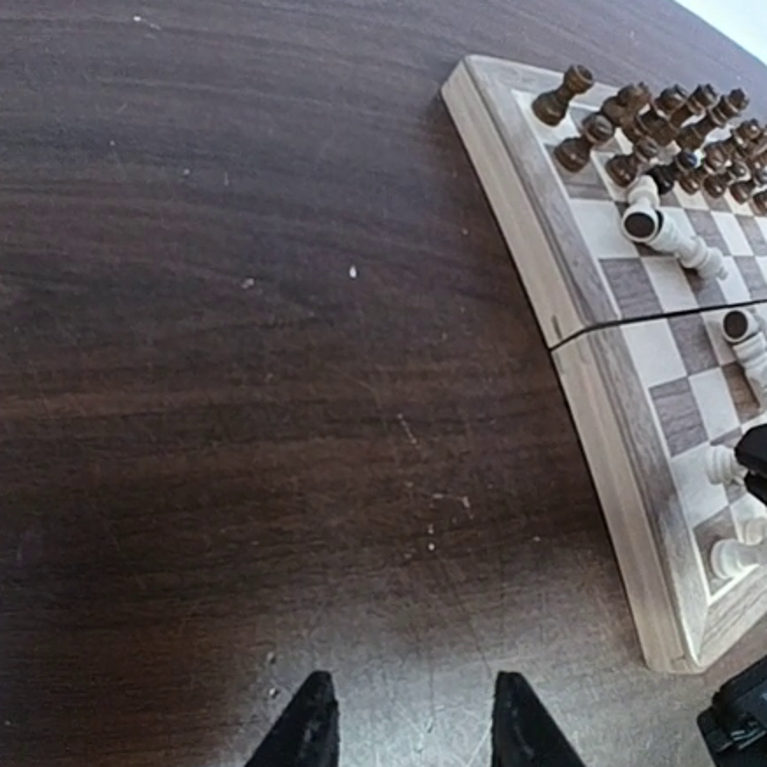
**Question:** Where does the white pawn at [732, 559] sit, left or right, with respect to the gripper?
**Answer:** right

**Question:** Give me the depth of the white pawn at [732, 559].
**Answer:** approximately 0.210 meters

**Question:** Question for the scene: gripper goes 0.24 meters ahead in its facing direction — is the board at [654, 384] still beyond it?
**Answer:** no

